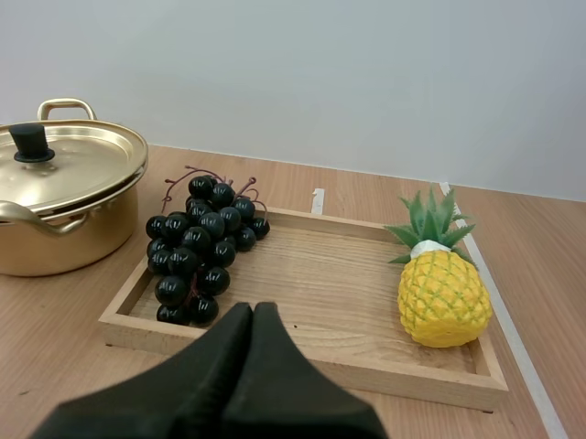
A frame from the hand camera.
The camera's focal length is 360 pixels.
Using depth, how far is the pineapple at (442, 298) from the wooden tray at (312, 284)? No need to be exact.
0.11 meters

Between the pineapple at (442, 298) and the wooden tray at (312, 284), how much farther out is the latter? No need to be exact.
0.07 meters

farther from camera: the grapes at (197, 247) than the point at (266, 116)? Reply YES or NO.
NO

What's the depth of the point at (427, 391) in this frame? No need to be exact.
0.22 meters

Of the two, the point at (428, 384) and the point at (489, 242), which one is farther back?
the point at (489, 242)

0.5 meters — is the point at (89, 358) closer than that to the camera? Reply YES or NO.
YES

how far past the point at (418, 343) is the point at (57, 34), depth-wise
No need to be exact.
0.17 meters

